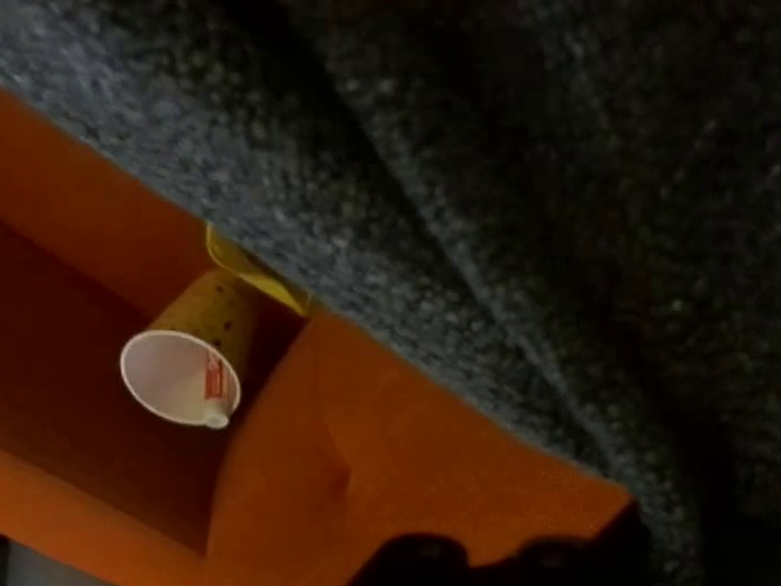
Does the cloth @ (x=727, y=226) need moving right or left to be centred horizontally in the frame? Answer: left
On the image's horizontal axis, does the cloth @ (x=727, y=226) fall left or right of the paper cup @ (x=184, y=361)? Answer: right
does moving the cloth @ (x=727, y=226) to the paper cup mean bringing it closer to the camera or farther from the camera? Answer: farther
